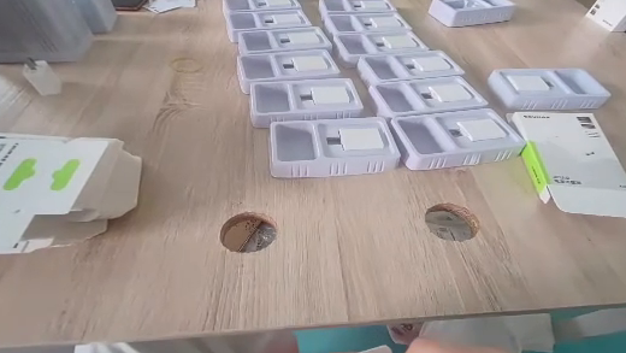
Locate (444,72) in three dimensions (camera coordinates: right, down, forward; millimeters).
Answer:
(195, -205, 524)

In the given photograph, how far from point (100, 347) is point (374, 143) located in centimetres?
43.3

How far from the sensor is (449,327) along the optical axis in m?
0.574

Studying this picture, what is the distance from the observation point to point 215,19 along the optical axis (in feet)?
2.218

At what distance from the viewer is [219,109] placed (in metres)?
0.495

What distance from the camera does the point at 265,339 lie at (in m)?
0.581

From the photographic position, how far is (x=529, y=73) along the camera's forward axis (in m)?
0.517

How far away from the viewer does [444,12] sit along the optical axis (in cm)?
66.0

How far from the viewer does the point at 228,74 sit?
555mm

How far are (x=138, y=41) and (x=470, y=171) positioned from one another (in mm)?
601

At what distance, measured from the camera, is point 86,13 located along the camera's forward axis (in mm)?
574

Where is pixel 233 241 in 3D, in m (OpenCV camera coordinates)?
(-0.074, 0.079, 0.369)

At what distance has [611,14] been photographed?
2.146 feet

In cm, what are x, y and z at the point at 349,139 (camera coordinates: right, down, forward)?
(4.2, -5.8, 42.6)

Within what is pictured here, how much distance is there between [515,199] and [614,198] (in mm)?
89

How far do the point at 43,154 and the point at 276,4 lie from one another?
564 millimetres
